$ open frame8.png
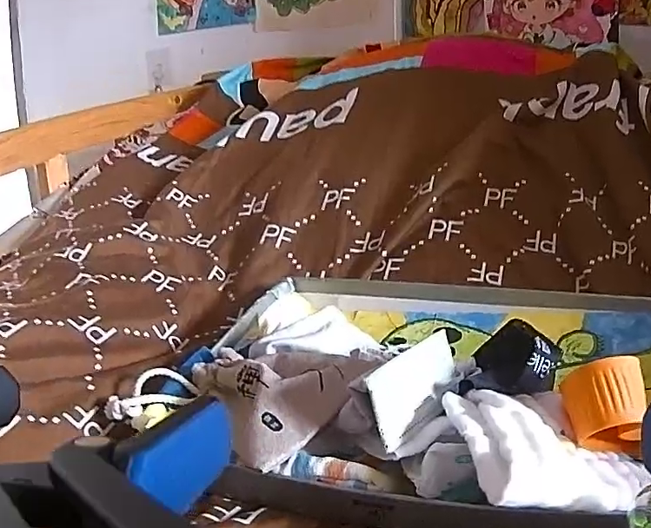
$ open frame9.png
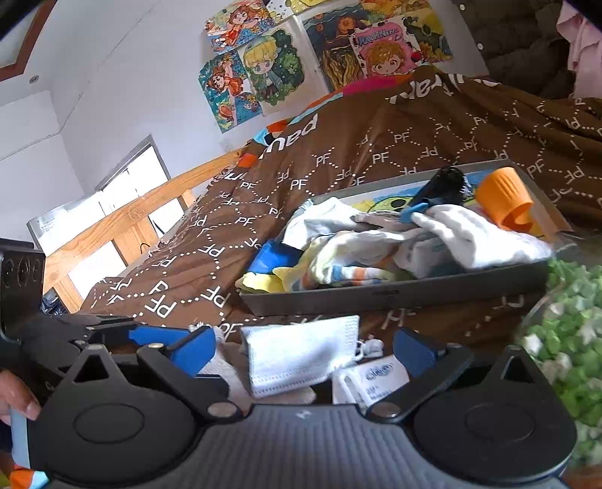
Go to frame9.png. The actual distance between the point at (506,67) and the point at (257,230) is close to 75 cm.
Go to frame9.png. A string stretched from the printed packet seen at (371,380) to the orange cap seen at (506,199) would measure 18 cm.
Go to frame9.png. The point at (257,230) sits 49 cm from the camera.
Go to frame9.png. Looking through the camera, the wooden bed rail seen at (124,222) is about 56 cm away.
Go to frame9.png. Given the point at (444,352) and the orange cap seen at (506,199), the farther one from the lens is the orange cap seen at (506,199).
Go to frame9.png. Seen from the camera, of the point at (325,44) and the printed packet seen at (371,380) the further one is the point at (325,44).
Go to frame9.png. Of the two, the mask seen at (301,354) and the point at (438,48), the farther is the point at (438,48).
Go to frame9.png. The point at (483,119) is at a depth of 39 cm.
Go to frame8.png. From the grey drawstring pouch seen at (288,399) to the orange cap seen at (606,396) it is 18 cm.
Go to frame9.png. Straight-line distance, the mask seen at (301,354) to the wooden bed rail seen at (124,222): 59 cm.
